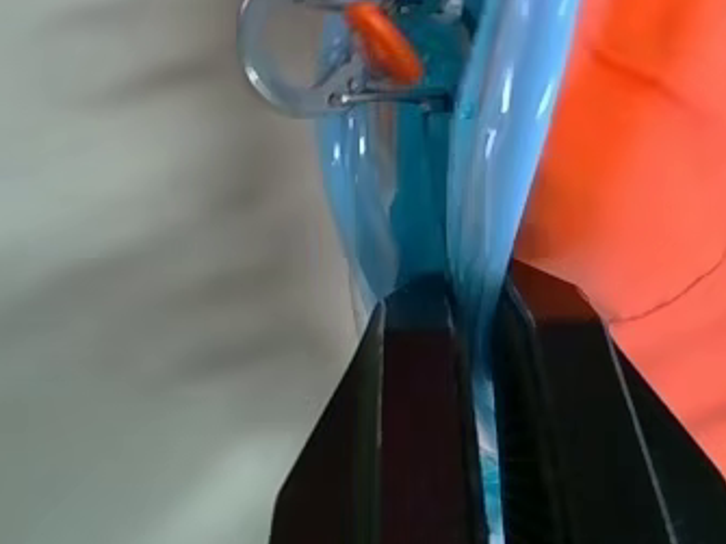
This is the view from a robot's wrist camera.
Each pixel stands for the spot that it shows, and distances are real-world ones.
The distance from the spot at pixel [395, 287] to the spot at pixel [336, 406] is 2 cm.
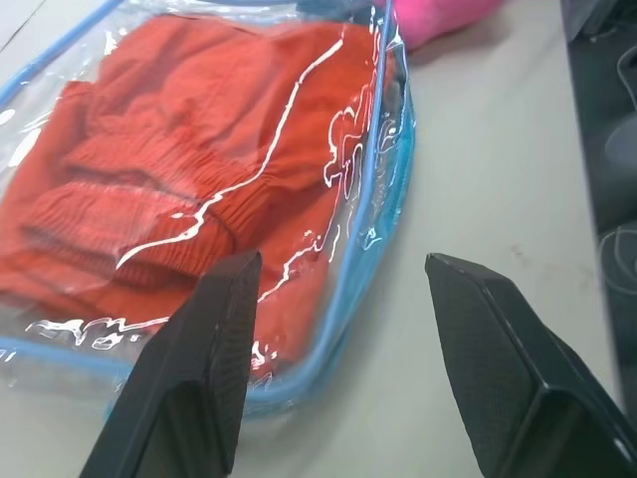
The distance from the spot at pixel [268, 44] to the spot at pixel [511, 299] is 19 cm.
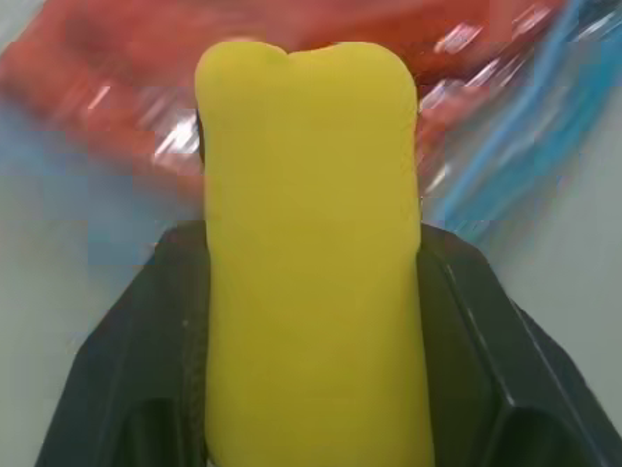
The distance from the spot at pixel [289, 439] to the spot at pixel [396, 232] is 3 cm.
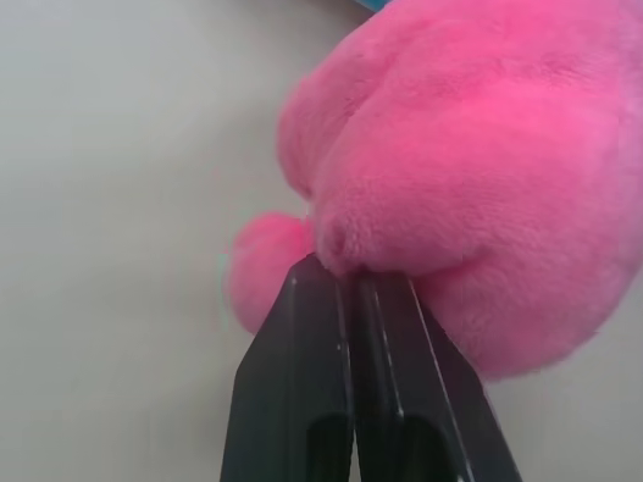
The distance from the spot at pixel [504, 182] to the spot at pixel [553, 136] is 1 cm.
